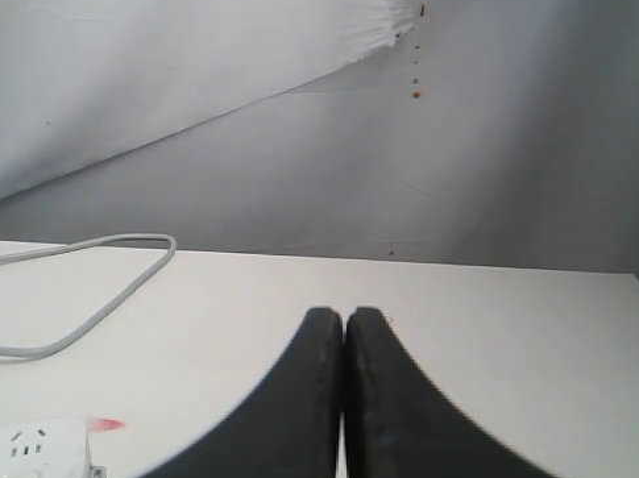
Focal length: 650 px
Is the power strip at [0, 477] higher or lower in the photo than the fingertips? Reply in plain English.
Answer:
The power strip at [0, 477] is lower in the photo.
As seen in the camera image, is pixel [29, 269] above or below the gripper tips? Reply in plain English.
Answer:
Pixel [29, 269] appears above the gripper tips in the camera image.
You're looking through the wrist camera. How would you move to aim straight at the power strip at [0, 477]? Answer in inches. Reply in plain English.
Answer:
For the TCP to aim directly at the power strip at [0, 477], the required in-plane correction is 6.9 inches to the left and 7.2 inches down.
